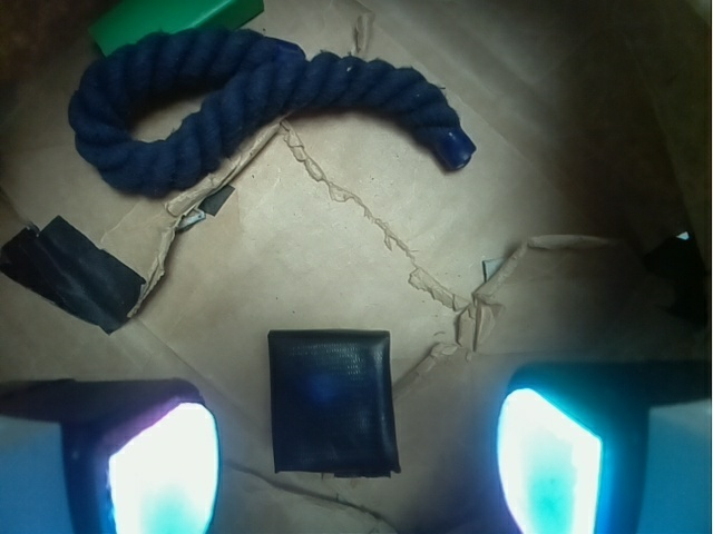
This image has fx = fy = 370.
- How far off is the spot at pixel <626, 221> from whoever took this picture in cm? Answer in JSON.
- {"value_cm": 14.6}
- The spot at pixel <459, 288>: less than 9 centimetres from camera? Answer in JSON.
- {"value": false}
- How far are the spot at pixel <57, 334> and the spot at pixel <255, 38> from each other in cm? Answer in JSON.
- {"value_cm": 13.4}
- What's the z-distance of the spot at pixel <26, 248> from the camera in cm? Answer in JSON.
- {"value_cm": 13.5}
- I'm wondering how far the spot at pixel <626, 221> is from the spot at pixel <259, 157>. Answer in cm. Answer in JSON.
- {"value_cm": 15.4}
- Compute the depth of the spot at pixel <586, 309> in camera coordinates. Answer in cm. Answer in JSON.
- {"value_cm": 14.5}
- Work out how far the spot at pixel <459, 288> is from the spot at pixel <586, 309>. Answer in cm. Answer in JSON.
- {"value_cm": 5.3}
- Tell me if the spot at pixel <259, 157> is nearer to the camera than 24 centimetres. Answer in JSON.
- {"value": true}
